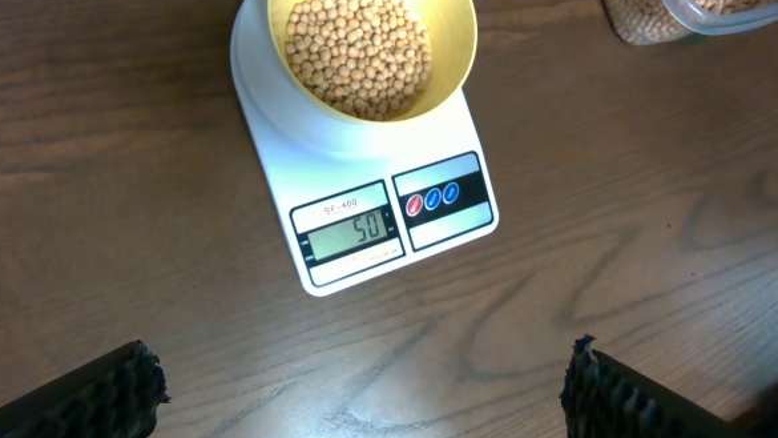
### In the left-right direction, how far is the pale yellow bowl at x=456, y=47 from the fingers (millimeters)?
About 55 mm right, I think.

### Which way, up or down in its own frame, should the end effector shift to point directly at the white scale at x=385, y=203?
The gripper should go down.

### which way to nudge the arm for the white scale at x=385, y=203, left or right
Right!

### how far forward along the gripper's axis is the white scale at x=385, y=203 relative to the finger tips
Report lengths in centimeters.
19.9 cm along the approach axis.

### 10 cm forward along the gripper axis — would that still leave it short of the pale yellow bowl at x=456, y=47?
yes

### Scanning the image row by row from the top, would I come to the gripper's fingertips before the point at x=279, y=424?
Yes.

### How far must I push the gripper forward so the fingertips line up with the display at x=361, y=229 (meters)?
0.190 m along the approach axis.

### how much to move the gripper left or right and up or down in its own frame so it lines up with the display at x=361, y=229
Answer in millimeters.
It's 4 mm left and 62 mm down.

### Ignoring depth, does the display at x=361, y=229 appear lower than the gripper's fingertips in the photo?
No.

